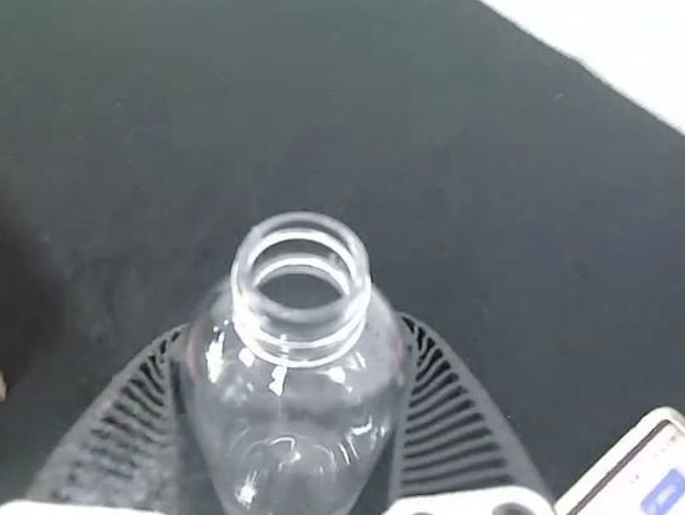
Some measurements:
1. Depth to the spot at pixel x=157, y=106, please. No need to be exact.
Roughly 11 inches
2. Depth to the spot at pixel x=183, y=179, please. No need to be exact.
Roughly 10 inches
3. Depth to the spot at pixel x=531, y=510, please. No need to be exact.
Roughly 3 inches
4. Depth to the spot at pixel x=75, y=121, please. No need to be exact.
Roughly 11 inches
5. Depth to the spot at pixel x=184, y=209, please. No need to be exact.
Roughly 10 inches
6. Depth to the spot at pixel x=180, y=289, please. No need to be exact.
Roughly 9 inches
